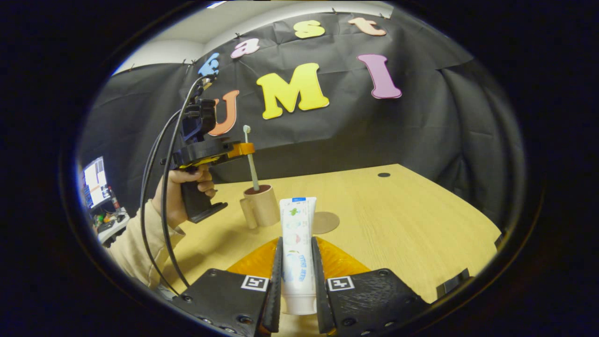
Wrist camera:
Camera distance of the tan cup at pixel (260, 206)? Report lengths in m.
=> 0.302 m
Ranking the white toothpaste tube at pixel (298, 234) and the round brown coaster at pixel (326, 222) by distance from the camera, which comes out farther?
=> the round brown coaster
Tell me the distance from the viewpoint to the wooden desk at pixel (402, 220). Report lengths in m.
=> 0.235 m
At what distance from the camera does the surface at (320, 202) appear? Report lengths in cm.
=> 40.2 cm
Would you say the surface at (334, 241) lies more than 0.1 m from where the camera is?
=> yes
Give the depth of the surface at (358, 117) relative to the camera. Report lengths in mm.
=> 582 mm
